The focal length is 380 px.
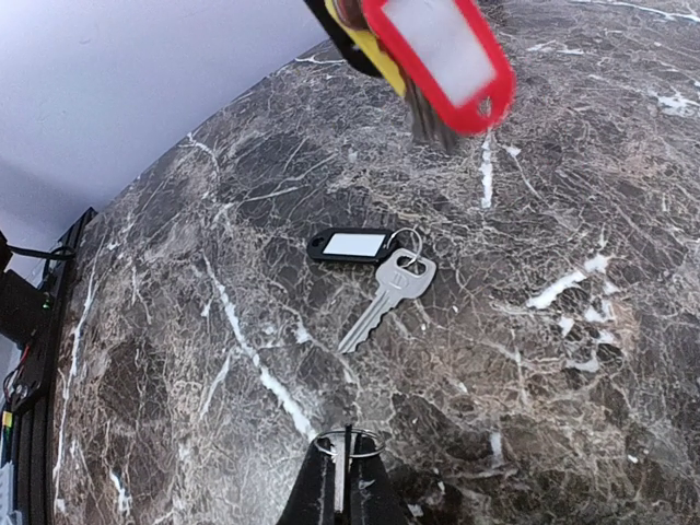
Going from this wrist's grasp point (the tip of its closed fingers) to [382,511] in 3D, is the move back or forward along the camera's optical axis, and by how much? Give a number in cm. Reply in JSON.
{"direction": "back", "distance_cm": 3.4}

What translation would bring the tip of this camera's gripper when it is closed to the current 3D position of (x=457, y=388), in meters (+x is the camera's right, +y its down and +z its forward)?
(0.040, -0.008, 0.027)

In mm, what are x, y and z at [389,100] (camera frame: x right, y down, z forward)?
(37, -119, 254)

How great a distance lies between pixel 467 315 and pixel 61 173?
1.760 ft

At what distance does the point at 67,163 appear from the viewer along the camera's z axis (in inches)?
16.12

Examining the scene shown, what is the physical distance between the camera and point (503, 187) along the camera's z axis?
0.163 meters

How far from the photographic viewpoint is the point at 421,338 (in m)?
0.138

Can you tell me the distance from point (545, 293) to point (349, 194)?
0.120 metres

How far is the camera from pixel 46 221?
0.440 meters

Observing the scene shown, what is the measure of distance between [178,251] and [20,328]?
0.648 ft

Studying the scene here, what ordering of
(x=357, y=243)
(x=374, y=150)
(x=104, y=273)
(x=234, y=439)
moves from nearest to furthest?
(x=234, y=439), (x=357, y=243), (x=374, y=150), (x=104, y=273)

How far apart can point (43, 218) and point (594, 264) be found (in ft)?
2.057

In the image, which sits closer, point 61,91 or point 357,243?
point 357,243

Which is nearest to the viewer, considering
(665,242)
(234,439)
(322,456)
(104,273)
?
(322,456)

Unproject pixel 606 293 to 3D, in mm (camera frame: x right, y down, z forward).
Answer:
(97, 11, 113)

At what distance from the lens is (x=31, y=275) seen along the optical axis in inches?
17.12

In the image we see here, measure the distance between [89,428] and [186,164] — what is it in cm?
26.6

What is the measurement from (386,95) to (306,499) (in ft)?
0.867

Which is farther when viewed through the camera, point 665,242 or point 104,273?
point 104,273

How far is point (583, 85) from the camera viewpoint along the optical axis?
0.178m

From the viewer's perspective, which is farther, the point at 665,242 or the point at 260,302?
the point at 260,302

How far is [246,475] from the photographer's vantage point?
0.133 meters

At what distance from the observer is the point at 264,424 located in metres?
0.144

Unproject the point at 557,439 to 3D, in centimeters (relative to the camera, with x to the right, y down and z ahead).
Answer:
(6.8, 5.5, 9.5)

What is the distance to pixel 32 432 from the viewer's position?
0.217 meters

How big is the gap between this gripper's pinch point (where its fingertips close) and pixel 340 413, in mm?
41

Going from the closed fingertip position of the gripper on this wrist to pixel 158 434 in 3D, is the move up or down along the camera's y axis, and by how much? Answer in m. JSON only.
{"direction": "down", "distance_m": 0.037}
